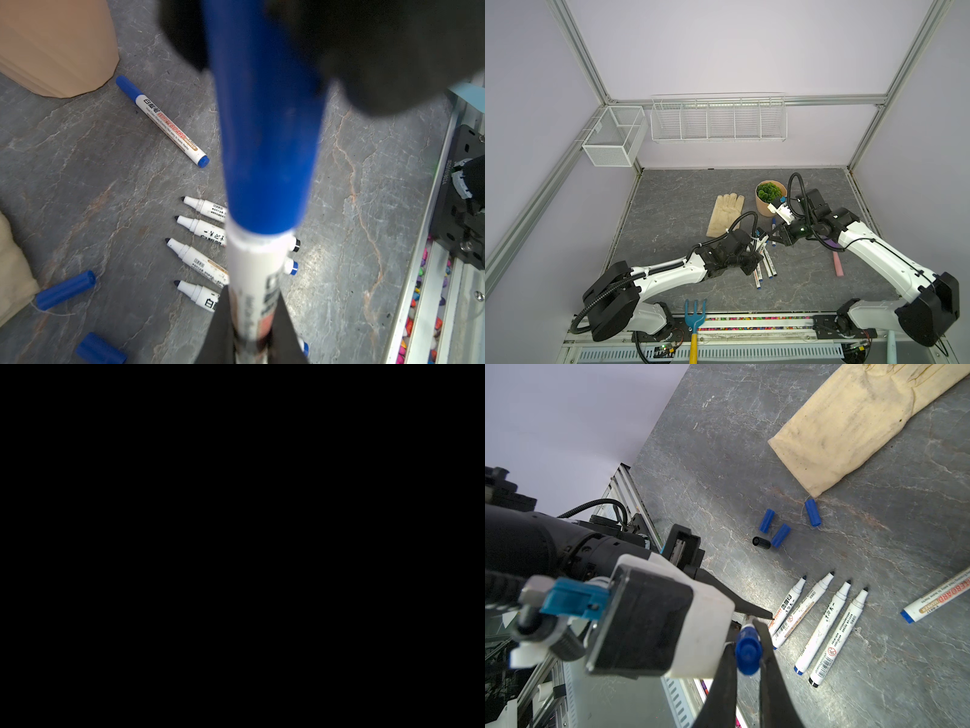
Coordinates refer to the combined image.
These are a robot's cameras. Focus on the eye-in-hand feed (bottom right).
camera range gap the surface at (695, 406) over the cream work glove at (860, 421) (metres): 0.241
distance to the surface at (567, 393) minus distance to the surface at (941, 432) (metres): 0.298
Euclidean the surface at (651, 633)–the cream work glove at (860, 421) (metres): 0.316
the surface at (908, 610) depth (metres): 0.190
the surface at (892, 532) camera range (metres): 0.216
measured depth of the surface at (803, 574) (metres): 0.271
